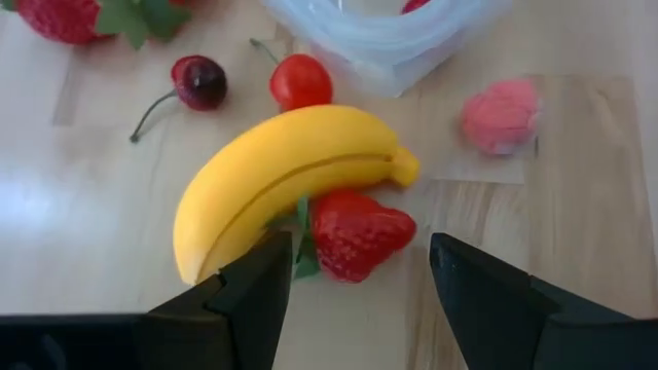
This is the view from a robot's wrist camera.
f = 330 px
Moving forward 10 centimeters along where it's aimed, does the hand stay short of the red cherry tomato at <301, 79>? No
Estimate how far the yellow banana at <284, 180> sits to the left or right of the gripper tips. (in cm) left: 2.6
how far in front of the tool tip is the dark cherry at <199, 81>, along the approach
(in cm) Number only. 4.8
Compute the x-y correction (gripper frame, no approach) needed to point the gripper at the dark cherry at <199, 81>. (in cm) left: 6.5; up: 5.0
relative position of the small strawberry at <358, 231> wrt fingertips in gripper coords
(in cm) left: 0.1; up: 0.4; forward: 0.2
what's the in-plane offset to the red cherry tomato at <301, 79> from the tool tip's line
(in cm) left: 2.2; up: 5.1
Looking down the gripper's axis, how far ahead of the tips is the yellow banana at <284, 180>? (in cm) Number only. 0.9
